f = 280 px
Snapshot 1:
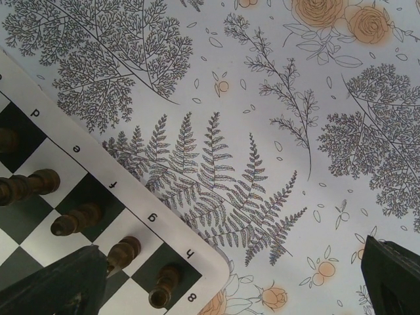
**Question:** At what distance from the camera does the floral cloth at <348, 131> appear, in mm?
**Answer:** Approximately 199 millimetres.

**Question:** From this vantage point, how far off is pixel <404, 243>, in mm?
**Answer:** Roughly 198 millimetres from the viewpoint.

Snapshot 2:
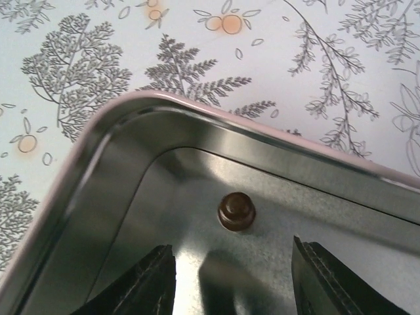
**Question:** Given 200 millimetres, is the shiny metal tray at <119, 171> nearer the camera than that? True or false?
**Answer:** true

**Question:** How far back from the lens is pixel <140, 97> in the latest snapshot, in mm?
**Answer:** 82 millimetres from the camera.

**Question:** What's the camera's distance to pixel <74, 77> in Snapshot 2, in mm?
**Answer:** I'd estimate 155 millimetres.

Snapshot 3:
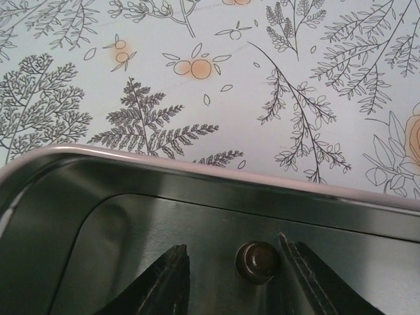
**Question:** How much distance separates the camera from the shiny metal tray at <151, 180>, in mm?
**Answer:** The camera is 97 millimetres from the shiny metal tray at <151, 180>.

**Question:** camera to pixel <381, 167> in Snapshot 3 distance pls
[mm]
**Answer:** The depth is 126 millimetres.

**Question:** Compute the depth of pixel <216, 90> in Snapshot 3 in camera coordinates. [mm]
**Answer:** That's 146 millimetres.

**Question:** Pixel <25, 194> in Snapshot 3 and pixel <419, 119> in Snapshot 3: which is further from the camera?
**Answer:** I'd go with pixel <419, 119> in Snapshot 3.

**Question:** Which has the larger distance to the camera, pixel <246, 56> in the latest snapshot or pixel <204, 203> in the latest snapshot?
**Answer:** Probably pixel <246, 56> in the latest snapshot.

